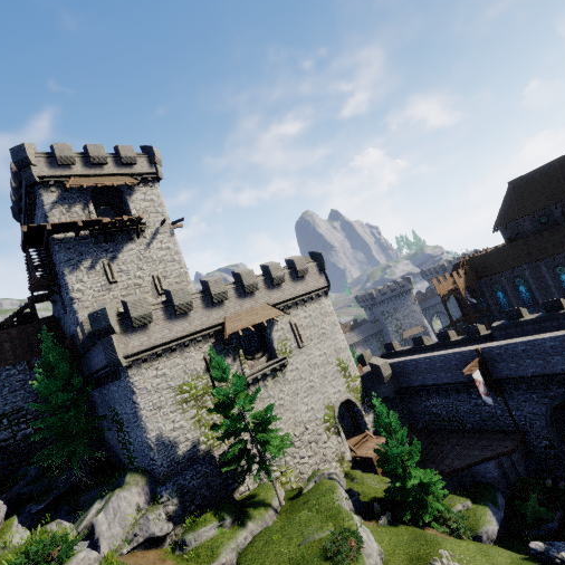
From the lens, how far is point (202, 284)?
1118 inches

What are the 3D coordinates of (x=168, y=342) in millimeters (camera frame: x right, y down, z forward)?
(-7869, 4063, 25235)

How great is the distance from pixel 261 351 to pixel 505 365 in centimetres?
1916

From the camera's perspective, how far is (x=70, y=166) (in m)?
30.1

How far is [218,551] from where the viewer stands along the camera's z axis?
781 inches

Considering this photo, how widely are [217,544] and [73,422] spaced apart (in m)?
14.3

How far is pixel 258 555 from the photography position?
19319mm

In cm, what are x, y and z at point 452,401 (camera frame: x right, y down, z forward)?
(1531, 1059, 3222)

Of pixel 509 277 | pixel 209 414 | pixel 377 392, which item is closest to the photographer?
pixel 209 414

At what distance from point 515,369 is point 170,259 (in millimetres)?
30025

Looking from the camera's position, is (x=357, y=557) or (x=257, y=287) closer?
(x=357, y=557)

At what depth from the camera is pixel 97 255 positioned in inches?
1175

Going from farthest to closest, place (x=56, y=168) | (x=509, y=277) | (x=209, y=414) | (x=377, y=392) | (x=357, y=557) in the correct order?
(x=509, y=277)
(x=377, y=392)
(x=56, y=168)
(x=209, y=414)
(x=357, y=557)

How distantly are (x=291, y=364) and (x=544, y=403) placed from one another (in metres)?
19.3

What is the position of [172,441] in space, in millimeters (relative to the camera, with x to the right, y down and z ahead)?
(-7086, 10240, 24035)

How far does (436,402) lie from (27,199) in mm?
40387

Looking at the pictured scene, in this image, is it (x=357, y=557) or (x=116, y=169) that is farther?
(x=116, y=169)

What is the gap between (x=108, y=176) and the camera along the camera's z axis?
104 feet

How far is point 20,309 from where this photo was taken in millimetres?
32615

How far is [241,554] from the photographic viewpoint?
19786 millimetres

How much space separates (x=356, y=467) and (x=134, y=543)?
1772cm

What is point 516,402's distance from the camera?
28073 mm

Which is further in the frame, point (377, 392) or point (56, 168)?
point (377, 392)
